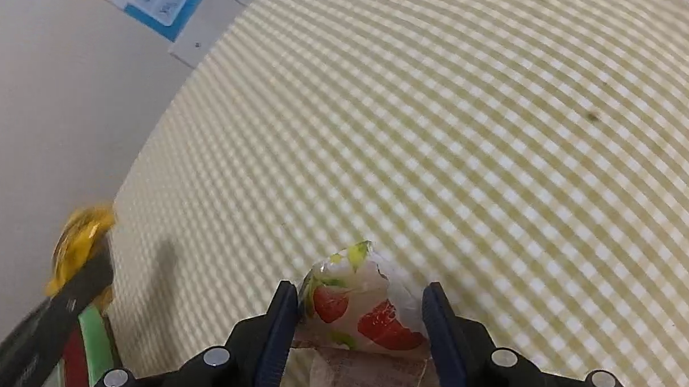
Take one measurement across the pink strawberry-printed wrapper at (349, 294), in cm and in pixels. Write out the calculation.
Physical span ≈ 4.2 cm
Edge pixels: (299, 289), (420, 303)
Span in pixels = √((420 - 299)² + (303 - 289)²) = 122 px
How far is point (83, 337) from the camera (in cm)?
28.0
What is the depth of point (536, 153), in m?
0.154
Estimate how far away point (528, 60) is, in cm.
16.6
